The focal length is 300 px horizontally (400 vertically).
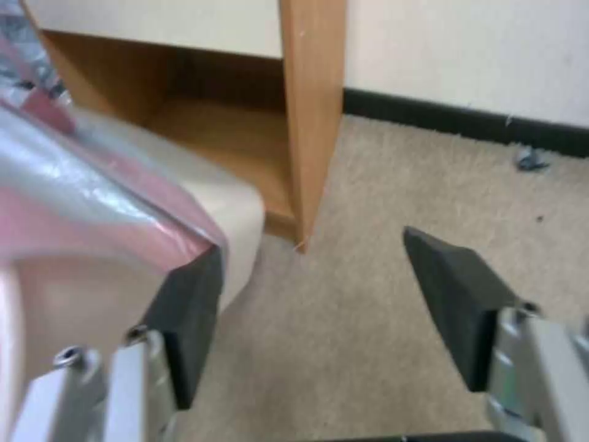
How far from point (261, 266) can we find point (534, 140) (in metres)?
0.630

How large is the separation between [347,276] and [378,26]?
39.0cm

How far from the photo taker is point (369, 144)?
0.680 m

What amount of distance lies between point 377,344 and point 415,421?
0.092 meters

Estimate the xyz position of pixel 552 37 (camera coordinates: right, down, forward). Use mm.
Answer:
(463, -250, 531)

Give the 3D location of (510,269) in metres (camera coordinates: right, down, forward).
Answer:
(0.372, 0.062, 0.509)

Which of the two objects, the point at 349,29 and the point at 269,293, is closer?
the point at 269,293

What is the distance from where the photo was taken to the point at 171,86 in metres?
0.706

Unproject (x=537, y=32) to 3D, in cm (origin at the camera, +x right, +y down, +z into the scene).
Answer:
(43.7, -25.8, 53.2)

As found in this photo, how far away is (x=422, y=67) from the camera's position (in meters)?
0.632

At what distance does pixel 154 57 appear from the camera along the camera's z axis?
64.1 cm

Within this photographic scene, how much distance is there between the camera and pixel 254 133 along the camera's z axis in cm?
61.5

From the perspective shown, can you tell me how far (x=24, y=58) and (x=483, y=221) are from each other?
3.756ft

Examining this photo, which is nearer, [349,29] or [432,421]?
[432,421]

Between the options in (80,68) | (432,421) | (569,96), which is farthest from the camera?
(569,96)

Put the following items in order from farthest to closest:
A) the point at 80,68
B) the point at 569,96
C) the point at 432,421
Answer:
the point at 569,96 > the point at 80,68 > the point at 432,421

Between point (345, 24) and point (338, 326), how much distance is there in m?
0.450

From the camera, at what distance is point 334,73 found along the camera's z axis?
1.866 feet

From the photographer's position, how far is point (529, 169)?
0.625m

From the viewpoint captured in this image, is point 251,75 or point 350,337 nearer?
point 350,337

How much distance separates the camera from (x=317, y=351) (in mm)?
463

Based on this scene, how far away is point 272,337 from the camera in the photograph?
1.560ft

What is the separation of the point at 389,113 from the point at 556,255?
0.390 m
